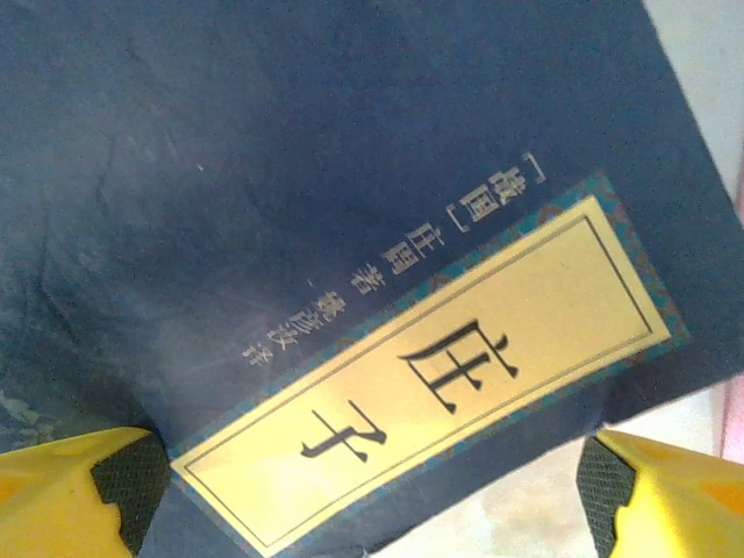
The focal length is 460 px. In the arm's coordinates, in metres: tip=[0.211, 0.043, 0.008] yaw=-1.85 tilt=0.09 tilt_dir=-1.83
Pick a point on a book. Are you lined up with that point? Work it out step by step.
Book: pixel (291, 233)
Spot straight below the gripper: (367, 444)
Offset right in the picture ≈ -0.013 m
Offset up in the picture ≈ 0.046 m
Picture right, in the arm's axes = (cos(yaw), sin(yaw)) = (cos(-1.85), sin(-1.85)) = (-0.276, -0.961)
Picture up, in the arm's axes = (-sin(yaw), cos(yaw)) = (0.961, -0.276)
Move = offset right × picture right + offset up × picture up = -0.013 × (-0.276, -0.961) + 0.046 × (0.961, -0.276) = (0.048, 0.000) m
Goal = tip + move = (0.211, 0.043) + (0.048, 0.000) = (0.259, 0.043) m
Distance to move = √(0.048² + 0.000²) = 0.048 m
Lined up (within 0.02 m)? 0.048 ≥ 0.02, so no
